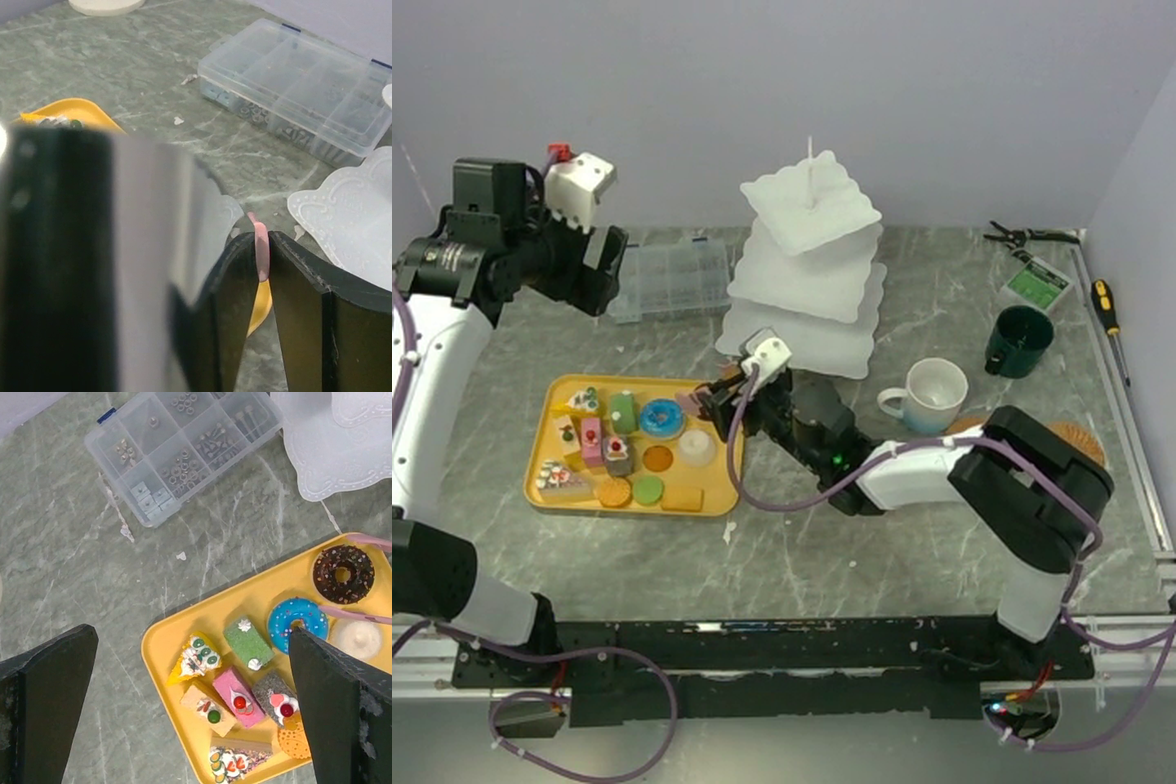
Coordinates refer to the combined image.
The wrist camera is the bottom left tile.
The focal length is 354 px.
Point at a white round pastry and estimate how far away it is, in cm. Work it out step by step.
Pixel: (356, 637)
Edge pixels: (334, 632), (381, 646)
Span in pixels = sqrt((381 - 334)**2 + (646 - 632)**2) = 49 px
Physical span ~ 5.2 cm
Distance from the camera = focal length * physical span / span in pixels = 354 * 5.2 / 49 = 37.6 cm
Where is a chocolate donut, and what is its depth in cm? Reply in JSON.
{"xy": [343, 574], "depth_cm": 39.4}
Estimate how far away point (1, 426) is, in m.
0.471
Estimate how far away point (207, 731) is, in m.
0.428
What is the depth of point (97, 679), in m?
0.453
